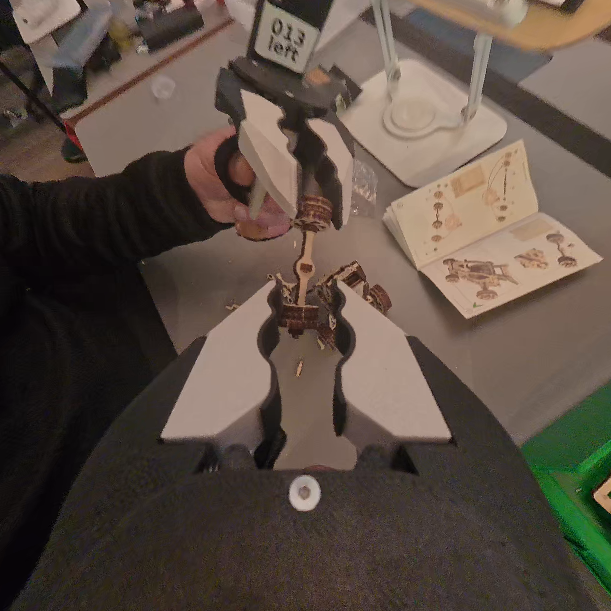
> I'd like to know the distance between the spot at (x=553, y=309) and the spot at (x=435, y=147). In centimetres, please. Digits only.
26.3
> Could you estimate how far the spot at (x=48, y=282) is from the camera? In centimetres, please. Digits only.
34.0
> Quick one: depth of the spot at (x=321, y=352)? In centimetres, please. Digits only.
32.2
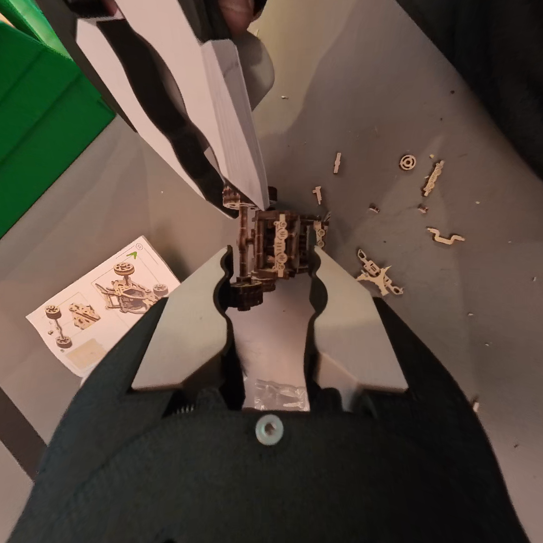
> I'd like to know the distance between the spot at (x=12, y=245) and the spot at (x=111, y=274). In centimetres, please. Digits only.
14.5
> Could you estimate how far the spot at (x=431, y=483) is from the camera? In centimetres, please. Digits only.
4.2
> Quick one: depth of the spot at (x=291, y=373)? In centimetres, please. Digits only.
23.1
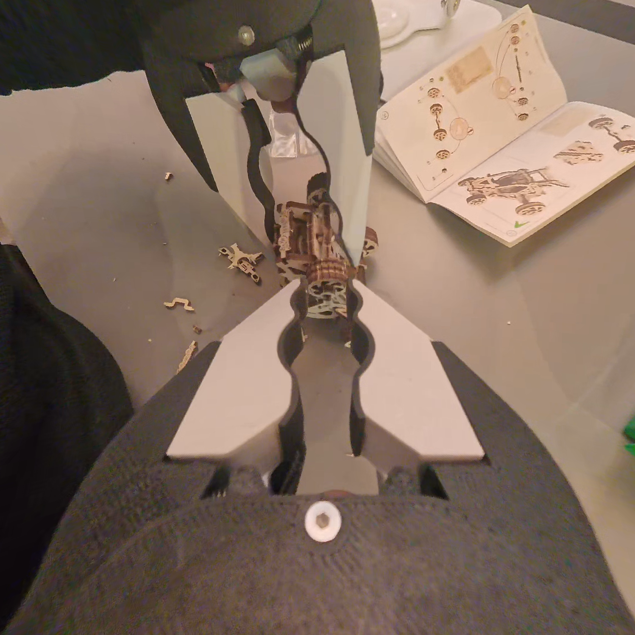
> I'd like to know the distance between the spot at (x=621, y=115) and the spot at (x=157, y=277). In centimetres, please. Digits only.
42.8
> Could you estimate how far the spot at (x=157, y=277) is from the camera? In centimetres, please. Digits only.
30.1
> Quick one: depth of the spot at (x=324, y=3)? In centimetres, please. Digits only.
11.0
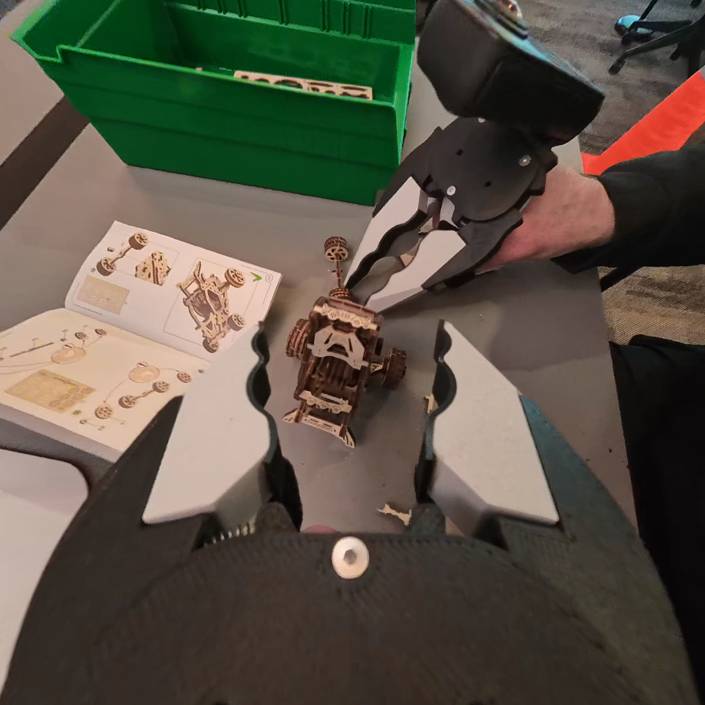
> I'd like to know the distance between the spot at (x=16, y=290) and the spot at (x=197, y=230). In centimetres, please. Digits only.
15.4
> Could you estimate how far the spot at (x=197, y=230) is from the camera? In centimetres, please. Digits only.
28.6
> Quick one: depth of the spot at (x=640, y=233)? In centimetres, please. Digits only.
22.1
